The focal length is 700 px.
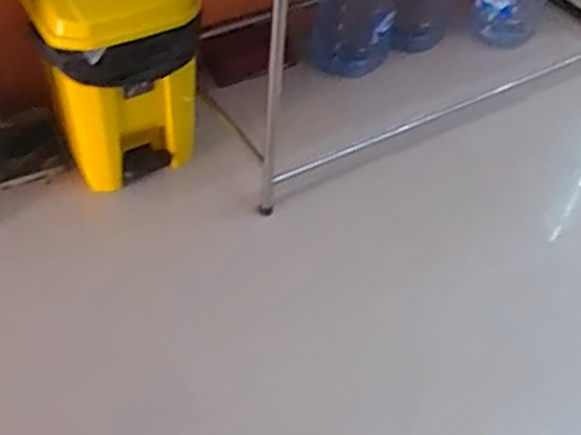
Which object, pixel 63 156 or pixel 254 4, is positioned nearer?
pixel 63 156

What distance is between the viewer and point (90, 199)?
1.927 metres

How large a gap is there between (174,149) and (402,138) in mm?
691

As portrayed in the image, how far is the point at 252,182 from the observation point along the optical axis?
199.7 centimetres

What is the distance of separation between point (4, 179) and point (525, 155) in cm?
181.4

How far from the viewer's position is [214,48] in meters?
2.335

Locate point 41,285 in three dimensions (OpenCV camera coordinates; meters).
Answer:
(-0.697, 0.190, 1.908)

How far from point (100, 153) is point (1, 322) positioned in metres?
0.556

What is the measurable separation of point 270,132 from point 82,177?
55.1 cm

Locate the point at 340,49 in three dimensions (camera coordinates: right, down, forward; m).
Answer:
(0.166, -0.563, 2.329)

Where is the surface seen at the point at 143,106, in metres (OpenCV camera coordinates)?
(-0.393, -0.298, 1.828)

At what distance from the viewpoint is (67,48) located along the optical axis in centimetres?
154.0

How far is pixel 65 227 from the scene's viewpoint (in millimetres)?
1889

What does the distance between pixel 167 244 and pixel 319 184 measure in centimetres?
47.4

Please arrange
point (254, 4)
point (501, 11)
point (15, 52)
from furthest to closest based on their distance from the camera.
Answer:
1. point (501, 11)
2. point (254, 4)
3. point (15, 52)

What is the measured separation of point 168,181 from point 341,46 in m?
0.781

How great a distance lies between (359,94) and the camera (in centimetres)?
227.6

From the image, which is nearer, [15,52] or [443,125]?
[15,52]

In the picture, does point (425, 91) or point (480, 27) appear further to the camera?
point (480, 27)

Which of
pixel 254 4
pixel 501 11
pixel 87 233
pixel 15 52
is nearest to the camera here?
pixel 15 52

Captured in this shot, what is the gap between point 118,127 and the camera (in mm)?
1856

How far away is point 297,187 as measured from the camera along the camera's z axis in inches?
79.23

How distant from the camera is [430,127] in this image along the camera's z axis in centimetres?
218.6
